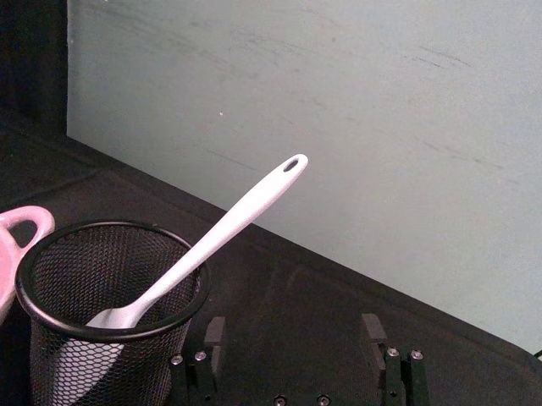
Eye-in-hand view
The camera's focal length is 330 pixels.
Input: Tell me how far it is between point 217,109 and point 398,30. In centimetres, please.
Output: 38.7 centimetres
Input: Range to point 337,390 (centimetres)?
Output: 27.8 centimetres
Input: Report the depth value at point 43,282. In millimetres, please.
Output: 178 millimetres
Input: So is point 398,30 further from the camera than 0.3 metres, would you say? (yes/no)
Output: Yes
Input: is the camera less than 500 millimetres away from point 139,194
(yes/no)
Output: Yes
